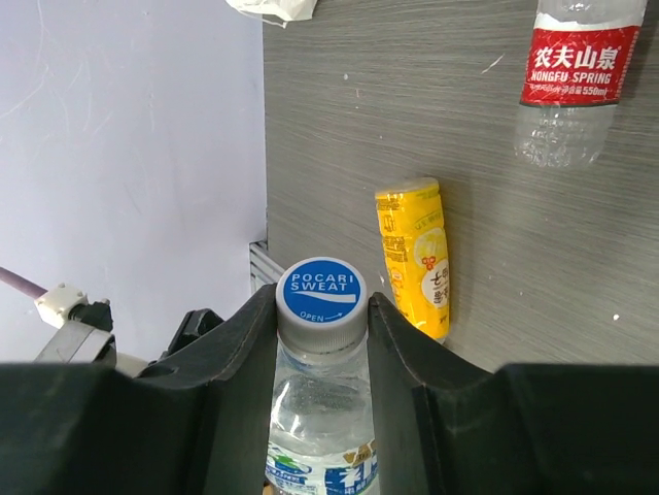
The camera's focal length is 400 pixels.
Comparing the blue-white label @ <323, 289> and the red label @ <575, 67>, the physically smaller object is the blue-white label.
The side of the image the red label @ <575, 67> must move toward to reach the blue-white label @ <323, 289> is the left.
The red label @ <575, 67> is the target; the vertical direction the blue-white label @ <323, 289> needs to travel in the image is up.
